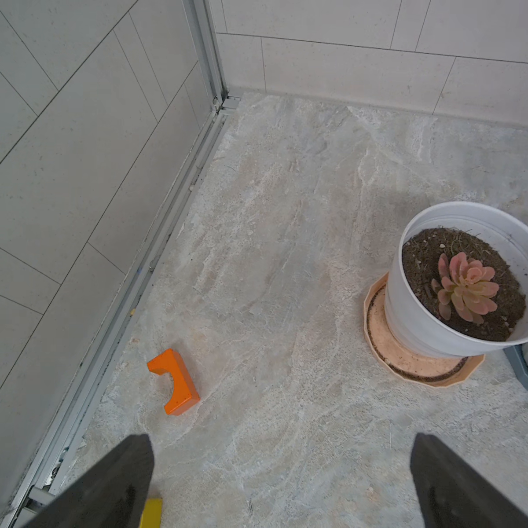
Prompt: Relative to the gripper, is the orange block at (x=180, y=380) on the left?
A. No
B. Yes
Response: B

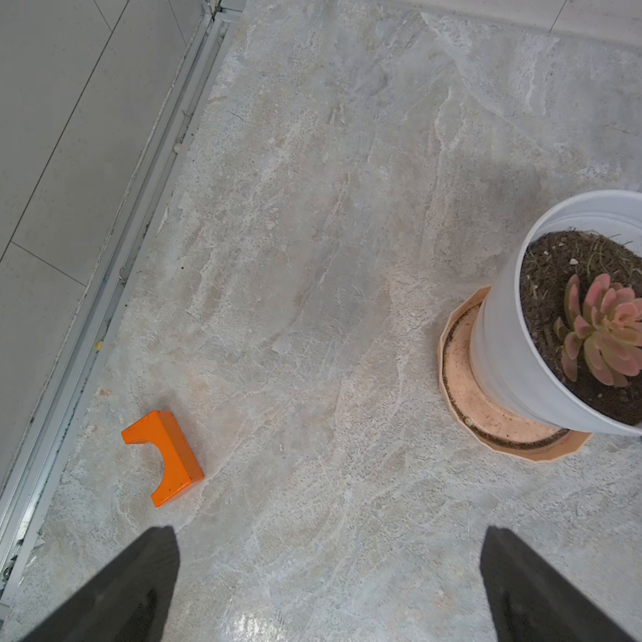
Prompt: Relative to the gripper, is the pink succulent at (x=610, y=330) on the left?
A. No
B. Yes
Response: A

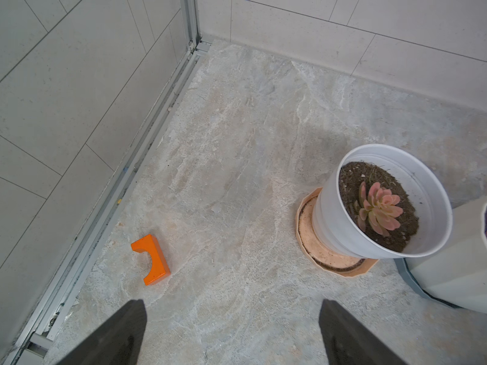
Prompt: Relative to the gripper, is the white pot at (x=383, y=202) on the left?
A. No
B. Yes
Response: A

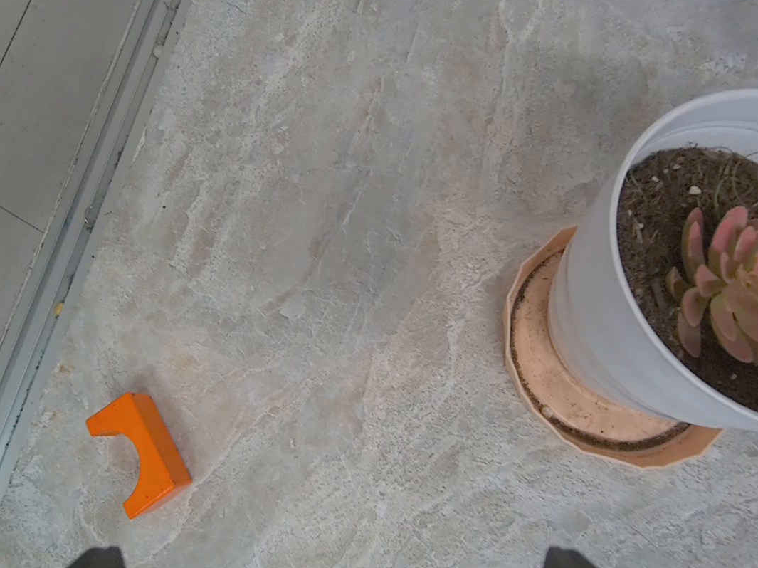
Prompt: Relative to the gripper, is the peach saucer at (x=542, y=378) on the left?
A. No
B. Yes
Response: A

